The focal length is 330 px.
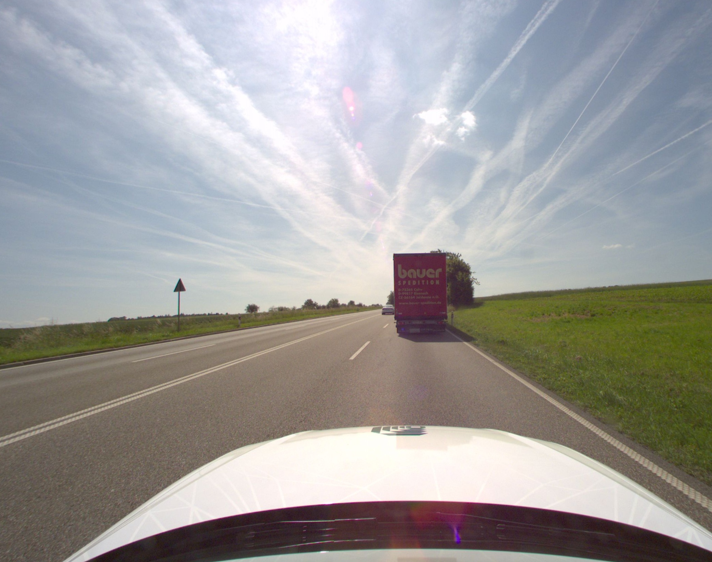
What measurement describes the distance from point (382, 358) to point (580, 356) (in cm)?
554

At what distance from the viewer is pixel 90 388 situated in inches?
275

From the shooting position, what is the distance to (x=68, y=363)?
35.4 ft

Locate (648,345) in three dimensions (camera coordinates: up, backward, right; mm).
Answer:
(-1915, -9040, 8963)

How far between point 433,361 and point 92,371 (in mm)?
8591

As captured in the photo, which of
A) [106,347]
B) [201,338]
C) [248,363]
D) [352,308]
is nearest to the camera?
[248,363]

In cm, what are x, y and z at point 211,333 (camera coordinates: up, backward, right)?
(-305, -2002, -809)

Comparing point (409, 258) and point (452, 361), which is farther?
point (409, 258)

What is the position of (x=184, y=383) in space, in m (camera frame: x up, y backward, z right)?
(-2.02, -6.96, -3.36)

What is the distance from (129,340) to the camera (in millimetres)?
15791

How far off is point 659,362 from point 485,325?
1367 centimetres

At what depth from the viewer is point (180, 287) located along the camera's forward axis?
19.7m

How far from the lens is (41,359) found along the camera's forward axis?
11334mm

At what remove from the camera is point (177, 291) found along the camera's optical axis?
1964 centimetres

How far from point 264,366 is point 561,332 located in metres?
12.4

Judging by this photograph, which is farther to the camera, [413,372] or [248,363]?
[248,363]

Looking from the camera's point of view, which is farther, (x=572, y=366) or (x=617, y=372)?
(x=572, y=366)

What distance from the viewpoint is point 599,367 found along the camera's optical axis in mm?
6646

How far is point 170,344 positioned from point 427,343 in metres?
11.3

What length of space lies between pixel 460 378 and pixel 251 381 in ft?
13.9

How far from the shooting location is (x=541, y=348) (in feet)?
31.2

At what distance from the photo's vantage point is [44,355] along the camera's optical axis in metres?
11.7

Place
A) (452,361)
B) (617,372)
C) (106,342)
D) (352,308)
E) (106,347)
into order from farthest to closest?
(352,308)
(106,342)
(106,347)
(452,361)
(617,372)
